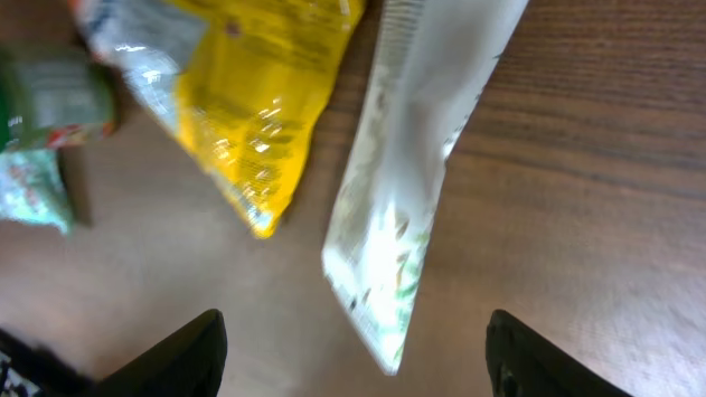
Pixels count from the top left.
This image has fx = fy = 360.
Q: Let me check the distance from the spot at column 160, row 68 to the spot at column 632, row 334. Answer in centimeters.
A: 23.8 centimeters.
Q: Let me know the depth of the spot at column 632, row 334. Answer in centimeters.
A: 14.8 centimeters.
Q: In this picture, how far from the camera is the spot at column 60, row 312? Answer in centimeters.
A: 39.3 centimeters.
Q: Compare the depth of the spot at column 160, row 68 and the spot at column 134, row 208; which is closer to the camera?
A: The spot at column 160, row 68.
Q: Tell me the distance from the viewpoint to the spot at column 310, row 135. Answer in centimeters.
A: 18.9 centimeters.
